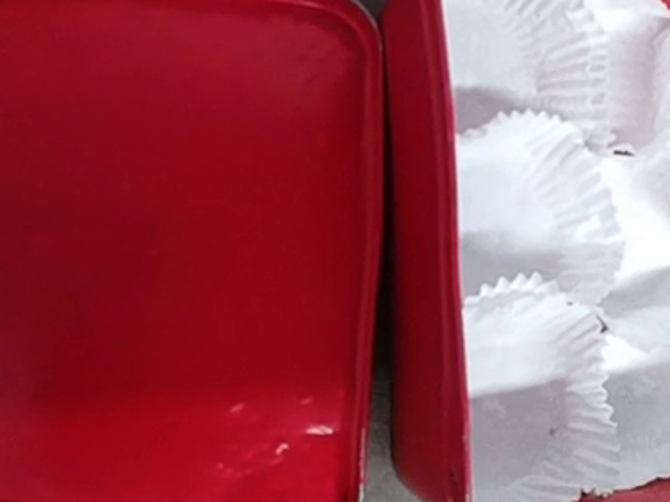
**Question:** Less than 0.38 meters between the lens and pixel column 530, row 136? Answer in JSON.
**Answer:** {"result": true}

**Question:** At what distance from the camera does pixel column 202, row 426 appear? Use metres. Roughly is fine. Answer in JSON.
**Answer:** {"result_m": 0.18}

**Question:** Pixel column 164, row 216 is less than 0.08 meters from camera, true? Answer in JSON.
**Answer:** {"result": false}

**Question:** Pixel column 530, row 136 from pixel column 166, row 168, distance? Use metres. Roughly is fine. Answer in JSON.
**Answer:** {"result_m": 0.12}

